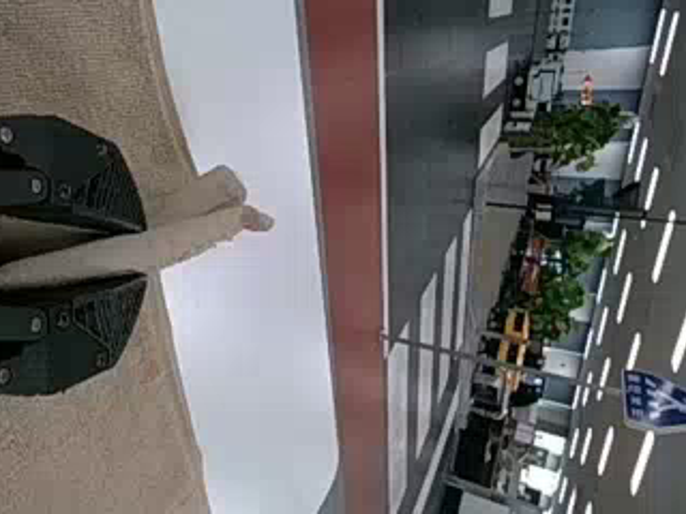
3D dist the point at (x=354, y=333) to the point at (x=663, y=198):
733 cm
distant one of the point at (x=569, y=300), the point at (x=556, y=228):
the point at (x=556, y=228)
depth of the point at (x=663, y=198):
818 cm
